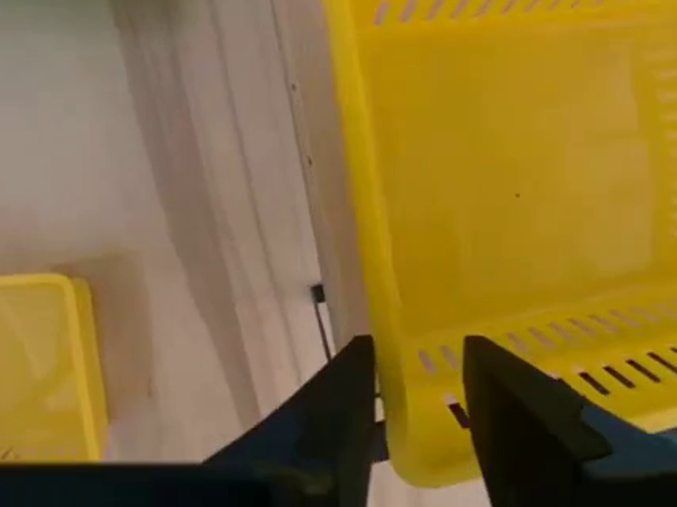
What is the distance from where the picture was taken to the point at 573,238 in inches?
7.04

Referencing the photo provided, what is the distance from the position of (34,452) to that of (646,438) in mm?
327

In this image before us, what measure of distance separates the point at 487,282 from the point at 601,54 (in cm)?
9.0

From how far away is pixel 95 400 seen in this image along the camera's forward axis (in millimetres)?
263

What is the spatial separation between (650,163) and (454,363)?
0.109m

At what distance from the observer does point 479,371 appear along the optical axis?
3.54 inches

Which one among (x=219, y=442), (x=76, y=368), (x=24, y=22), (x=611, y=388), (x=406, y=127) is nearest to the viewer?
(x=611, y=388)

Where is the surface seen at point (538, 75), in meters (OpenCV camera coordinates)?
(0.069, -0.061, 0.172)

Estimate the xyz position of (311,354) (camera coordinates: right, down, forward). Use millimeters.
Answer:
(-16, 62, 315)

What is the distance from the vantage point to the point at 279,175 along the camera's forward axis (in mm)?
298

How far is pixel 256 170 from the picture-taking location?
29.6 centimetres

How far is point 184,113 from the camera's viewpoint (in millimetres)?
287

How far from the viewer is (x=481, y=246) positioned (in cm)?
17.4

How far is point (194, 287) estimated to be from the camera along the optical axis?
11.86 inches

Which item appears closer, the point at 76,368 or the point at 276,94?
the point at 76,368

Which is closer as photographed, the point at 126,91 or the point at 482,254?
the point at 482,254

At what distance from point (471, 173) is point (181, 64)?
186mm

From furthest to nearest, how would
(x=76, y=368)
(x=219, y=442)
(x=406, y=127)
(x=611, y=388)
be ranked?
(x=219, y=442) → (x=76, y=368) → (x=406, y=127) → (x=611, y=388)

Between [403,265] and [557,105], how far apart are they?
0.255ft

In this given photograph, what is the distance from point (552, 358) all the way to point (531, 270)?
4.1cm

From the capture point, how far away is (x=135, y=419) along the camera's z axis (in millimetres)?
309

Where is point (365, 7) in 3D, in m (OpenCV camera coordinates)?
(0.008, -0.074, 0.155)

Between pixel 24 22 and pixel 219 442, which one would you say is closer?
pixel 24 22
